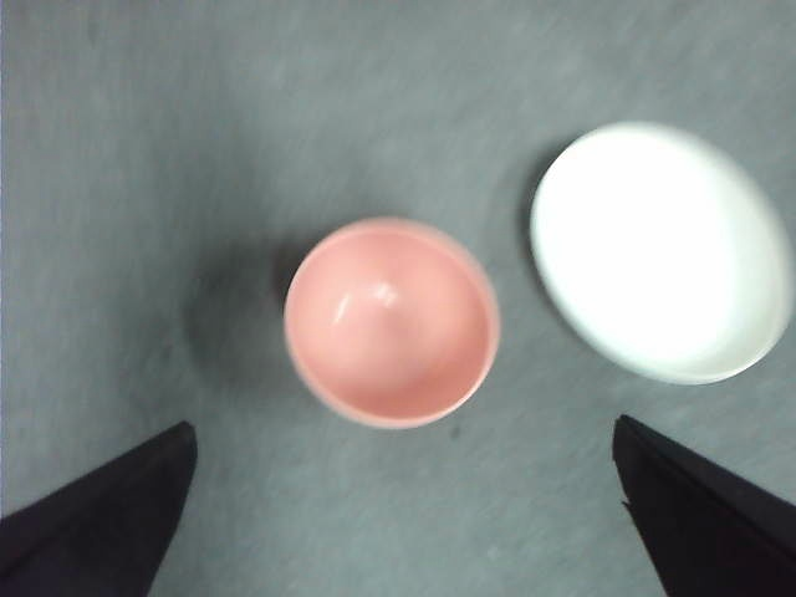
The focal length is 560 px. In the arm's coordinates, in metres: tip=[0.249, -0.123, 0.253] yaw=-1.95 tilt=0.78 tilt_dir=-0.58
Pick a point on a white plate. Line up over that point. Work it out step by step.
White plate: pixel (662, 251)
Where the gripper would land: (337, 501)
Gap right in the image ≈ 0.237 m
Gap up in the image ≈ 0.178 m
Image right, in the arm's axes = (cos(yaw), sin(yaw)) = (cos(-1.95), sin(-1.95)) = (-0.370, -0.929)
Image up, in the arm's axes = (-sin(yaw), cos(yaw)) = (0.929, -0.370)
Move = gap right × image right + gap up × image up = 0.237 × (-0.370, -0.929) + 0.178 × (0.929, -0.370) = (0.078, -0.286) m
New position = tip + move = (0.249, -0.123) + (0.078, -0.286) = (0.327, -0.409) m
Distance to move = √(0.078² + (-0.286)²) = 0.296 m
Lined up before the move (within 0.02 m)? 0.296 ≥ 0.02, so no
